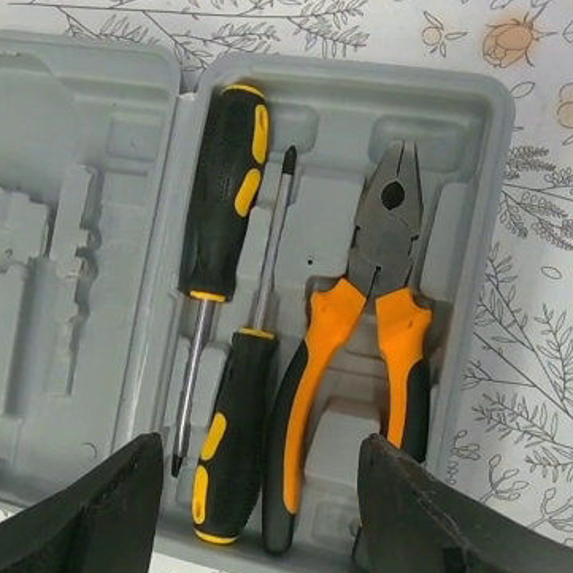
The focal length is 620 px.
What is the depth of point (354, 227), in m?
0.237
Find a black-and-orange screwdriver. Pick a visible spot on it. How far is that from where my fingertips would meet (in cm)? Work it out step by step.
Where the fingertips would meet: pixel (258, 450), depth ≈ 14.9 cm
Black-and-orange screwdriver: pixel (235, 135), depth ≈ 23.9 cm
Ahead = object depth − fingertip depth = 23.9 − 14.9 = 9.0 cm
Right of the fingertips ≈ -0.9 cm
Down from the fingertips ≈ -11.0 cm
Distance = √(ahead² + right² + down²) = √(9.0² + (-0.9)² + (-11.0)²) = 14.2 cm
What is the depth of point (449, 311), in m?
0.232
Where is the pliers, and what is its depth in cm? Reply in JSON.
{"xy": [388, 221], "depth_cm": 23.1}
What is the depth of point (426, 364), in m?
0.228
